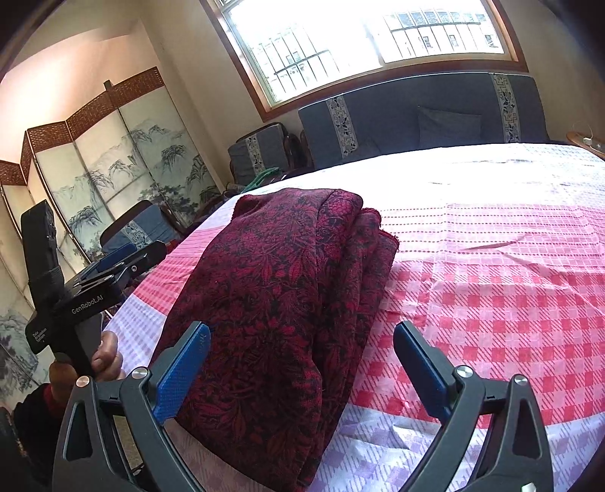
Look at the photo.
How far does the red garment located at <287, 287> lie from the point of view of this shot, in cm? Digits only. 15.7
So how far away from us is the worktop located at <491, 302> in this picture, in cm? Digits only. 15.4
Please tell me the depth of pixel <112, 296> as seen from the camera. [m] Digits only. 0.136
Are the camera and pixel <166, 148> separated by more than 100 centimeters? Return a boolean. True
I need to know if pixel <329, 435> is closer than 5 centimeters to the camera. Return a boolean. False
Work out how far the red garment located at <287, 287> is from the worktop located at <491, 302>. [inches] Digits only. 7.2
